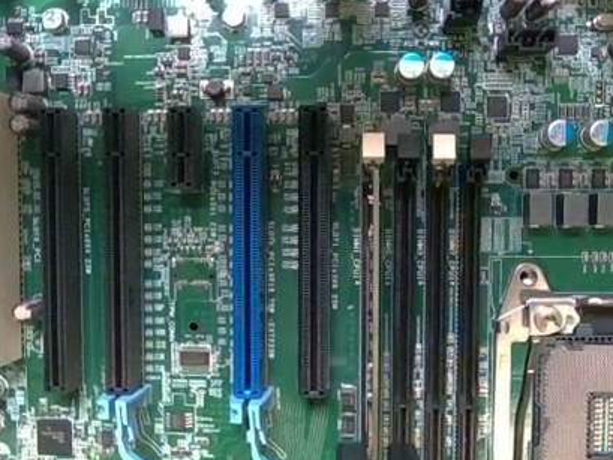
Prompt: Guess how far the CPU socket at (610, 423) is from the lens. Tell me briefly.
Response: Somewhere near 18.2 cm.

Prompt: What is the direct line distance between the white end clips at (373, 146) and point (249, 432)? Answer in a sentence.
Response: They're about 9.3 cm apart.

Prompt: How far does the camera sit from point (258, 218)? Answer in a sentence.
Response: Its depth is about 18.4 cm.

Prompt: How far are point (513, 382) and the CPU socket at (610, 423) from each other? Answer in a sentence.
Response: I'd say 3.4 cm.

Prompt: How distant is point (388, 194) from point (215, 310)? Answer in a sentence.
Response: I'd say 6.8 cm.

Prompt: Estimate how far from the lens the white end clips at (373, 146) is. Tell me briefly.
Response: Close to 16.9 cm.

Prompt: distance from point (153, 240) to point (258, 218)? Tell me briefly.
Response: About 3.7 cm.

